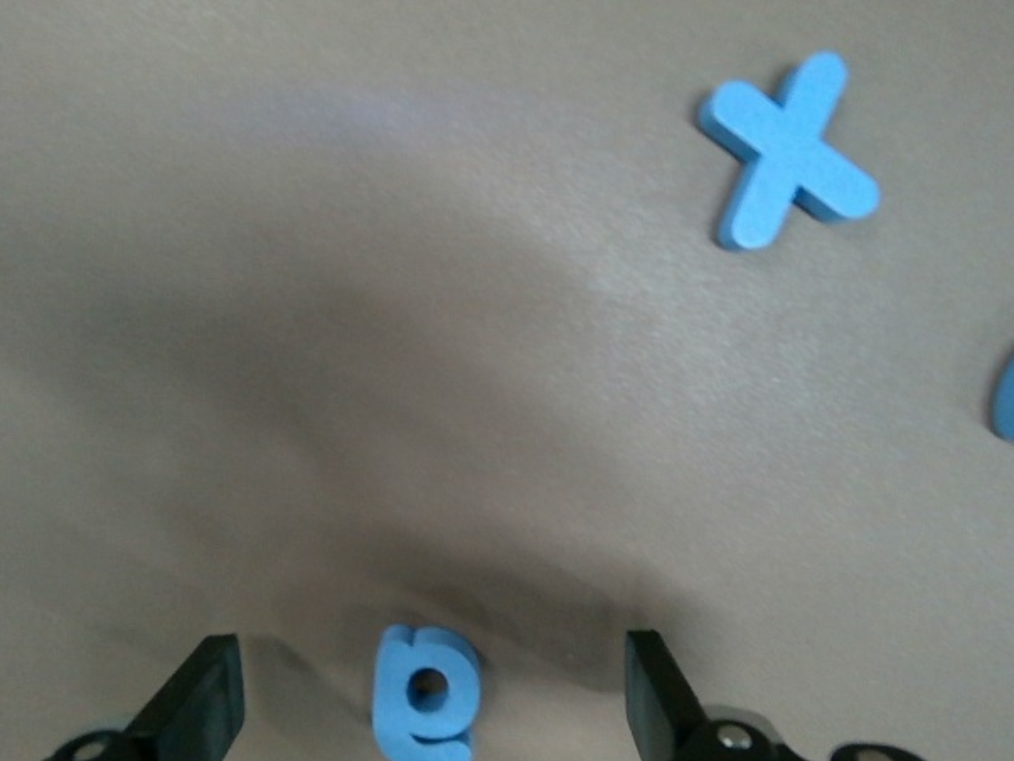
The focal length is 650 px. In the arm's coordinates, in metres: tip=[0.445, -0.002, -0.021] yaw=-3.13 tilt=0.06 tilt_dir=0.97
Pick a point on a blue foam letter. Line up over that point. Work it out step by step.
Blue foam letter: pixel (428, 696)
Where the gripper would land: (435, 643)
Offset right in the image ≈ 0.000 m
Offset up in the image ≈ -0.005 m
Image right, in the arm's axes = (cos(yaw), sin(yaw)) = (cos(-3.13), sin(-3.13)) = (-1.000, -0.012)
Image up, in the arm's axes = (-sin(yaw), cos(yaw)) = (0.012, -1.000)
Move = offset right × image right + offset up × image up = 0.000 × (-1.000, -0.012) + (-0.005) × (0.012, -1.000) = (0.000, 0.005) m
New position = tip + move = (0.445, -0.002) + (0.000, 0.005) = (0.445, 0.003) m
Distance to move = √(0.000² + 0.005²) = 0.005 m
Lined up before the move (within 0.02 m)? 0.005 < 0.02, so yes
